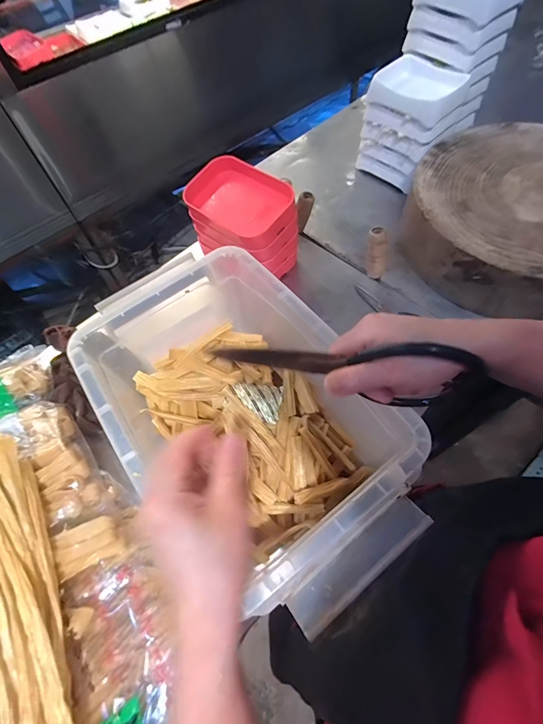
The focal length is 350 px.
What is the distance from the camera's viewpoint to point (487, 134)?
65.8 cm

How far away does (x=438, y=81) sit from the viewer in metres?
0.655

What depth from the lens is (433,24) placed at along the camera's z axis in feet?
2.001

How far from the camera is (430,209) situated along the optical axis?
588 millimetres

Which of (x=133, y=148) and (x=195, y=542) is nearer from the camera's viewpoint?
(x=195, y=542)

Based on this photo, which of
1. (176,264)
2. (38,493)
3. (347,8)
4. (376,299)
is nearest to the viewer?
(38,493)

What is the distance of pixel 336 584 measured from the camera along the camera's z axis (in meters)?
0.322

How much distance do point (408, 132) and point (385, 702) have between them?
2.588ft

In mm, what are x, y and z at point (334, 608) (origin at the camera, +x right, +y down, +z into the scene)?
(55, 216, 310)

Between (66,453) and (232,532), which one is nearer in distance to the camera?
(232,532)

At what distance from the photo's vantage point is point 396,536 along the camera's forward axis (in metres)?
0.334

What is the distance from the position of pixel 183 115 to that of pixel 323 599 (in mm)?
1444

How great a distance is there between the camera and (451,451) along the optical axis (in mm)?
1252

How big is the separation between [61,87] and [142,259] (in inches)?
24.04

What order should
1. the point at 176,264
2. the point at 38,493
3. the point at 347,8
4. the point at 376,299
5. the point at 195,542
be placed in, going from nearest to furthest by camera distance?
the point at 195,542 → the point at 38,493 → the point at 176,264 → the point at 376,299 → the point at 347,8

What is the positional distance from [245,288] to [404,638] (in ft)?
1.400

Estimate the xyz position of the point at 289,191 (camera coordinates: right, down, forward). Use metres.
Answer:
(0.029, -0.277, 0.573)

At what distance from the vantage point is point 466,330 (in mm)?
271

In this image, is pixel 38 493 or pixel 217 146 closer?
pixel 38 493

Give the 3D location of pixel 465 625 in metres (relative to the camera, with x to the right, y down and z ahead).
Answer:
(0.105, 0.143, 0.191)

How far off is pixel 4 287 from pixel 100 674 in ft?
5.059

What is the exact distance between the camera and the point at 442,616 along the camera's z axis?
203 mm

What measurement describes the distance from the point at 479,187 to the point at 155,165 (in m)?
1.217
